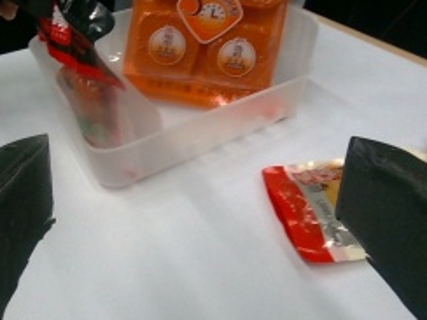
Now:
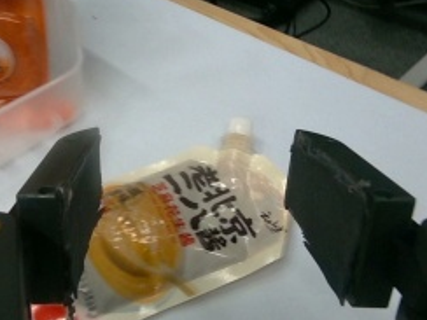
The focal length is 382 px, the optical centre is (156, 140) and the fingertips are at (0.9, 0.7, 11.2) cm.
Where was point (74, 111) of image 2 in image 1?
[291, 109]
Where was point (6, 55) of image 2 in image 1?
[250, 57]
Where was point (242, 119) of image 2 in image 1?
out of view
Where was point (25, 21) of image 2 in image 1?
[270, 34]
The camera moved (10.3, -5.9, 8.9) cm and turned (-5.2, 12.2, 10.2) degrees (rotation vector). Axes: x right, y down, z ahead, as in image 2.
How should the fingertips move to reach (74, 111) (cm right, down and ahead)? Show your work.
In image 1: (291, 109)
Lens distortion: small
Corrected for the turn = (291, 109) rotated by (5.2, -12.2, -10.2) degrees = (196, 60)
Disparity in x = 196 − 74 = 122 px
Pixels from centre = 196 − 156 = 40 px
Depth = (focal length × move right − pixels from centre × move ahead) / disparity = (382 × 10.3 − 40 × 8.9) / 122 = (3934.6 − 356) / 122 = 3578.6 / 122 = 29.3 cm
Right of the camera = (x − centre x) × depth / focal length = (74 − 156) × 29.3 / 382 = -6.3 cm
Down from the camera = (y − centre y) × depth / focal length = (111 − 140) × 29.3 / 382 = -2.2 cm
From the fingertips = (right, down, depth) − fingertips = (-6.3, -2.2, 29.3) − (0.9, 0.7, 11.2) = (-7.2, -2.9, 18.1) cm
If I closed now, would that point be between the fingertips? no
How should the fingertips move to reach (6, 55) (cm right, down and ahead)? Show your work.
In image 1: (250, 57)
Lens distortion: small
Corrected for the turn = (250, 57) rotated by (5.2, -12.2, -10.2) degrees = (149, 14)
Disparity in x = 149 − 6 = 143 px
Pixels from centre = 149 − 156 = -7 px
Depth = (focal length × move right − pixels from centre × move ahead) / disparity = (382 × 10.3 − (-7) × 8.9) / 143 = (3934.6 − (-62.3)) / 143 = 3996.9 / 143 = 28.0 cm
Right of the camera ≈ -11.1 cm
Down from the camera ≈ -6.3 cm
From the fingertips = (right, down, depth) − fingertips = (-11.1, -6.3, 28.0) − (0.9, 0.7, 11.2) = (-12.0, -7.0, 16.8) cm
If I closed now, would that point be between the fingertips? no
